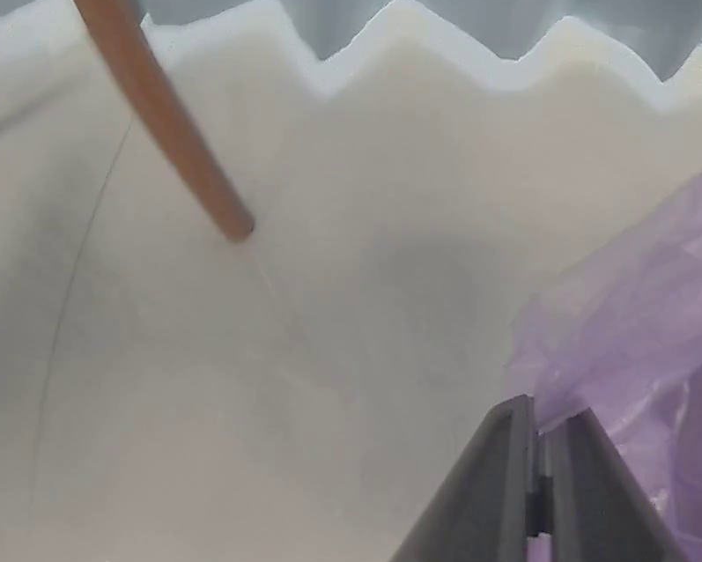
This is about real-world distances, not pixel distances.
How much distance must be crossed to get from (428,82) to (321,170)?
0.151 meters

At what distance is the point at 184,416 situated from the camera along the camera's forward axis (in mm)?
356

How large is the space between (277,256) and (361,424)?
0.478ft

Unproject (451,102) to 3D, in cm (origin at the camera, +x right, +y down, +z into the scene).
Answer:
(9.6, -18.0, 43.7)

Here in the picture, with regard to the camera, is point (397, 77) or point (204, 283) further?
point (397, 77)

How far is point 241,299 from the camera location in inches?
15.05

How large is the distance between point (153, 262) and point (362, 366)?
0.631 feet

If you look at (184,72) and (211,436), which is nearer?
(211,436)

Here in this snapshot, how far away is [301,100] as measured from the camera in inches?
17.56

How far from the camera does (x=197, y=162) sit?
0.965ft

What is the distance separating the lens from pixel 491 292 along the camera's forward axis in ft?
1.210

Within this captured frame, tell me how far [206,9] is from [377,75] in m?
0.197

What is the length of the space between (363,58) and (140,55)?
12.13 inches

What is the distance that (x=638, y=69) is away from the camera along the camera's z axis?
1.451ft

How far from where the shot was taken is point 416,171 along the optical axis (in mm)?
411

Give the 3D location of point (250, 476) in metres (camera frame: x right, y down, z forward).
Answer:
(-0.076, 0.138, 0.339)

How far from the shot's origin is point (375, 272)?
0.381 m

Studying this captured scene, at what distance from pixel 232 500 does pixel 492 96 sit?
42.8 cm

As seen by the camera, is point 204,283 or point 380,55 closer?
point 204,283

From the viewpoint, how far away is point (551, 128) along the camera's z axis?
422 mm

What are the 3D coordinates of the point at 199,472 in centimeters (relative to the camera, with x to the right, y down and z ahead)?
(-11.4, 13.8, 34.2)
